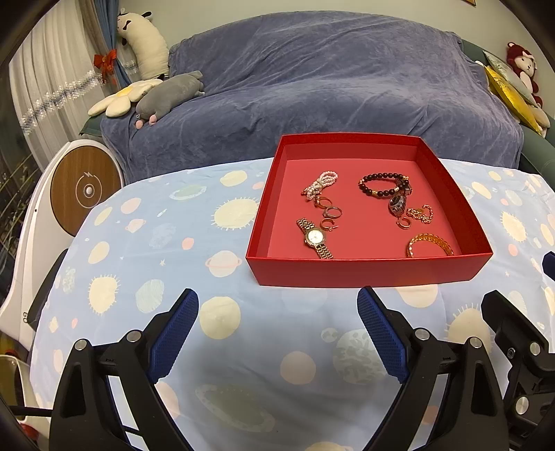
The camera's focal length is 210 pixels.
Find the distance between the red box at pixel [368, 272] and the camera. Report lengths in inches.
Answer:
6.6in
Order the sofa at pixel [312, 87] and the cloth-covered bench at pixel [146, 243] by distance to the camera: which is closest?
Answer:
the cloth-covered bench
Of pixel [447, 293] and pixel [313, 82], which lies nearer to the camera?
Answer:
pixel [447, 293]
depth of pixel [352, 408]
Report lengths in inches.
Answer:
4.7in
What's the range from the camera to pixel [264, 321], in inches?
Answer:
7.3in
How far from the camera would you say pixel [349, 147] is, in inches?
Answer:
12.7in
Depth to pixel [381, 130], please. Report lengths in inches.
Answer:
26.3in
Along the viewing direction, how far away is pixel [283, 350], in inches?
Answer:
6.5in
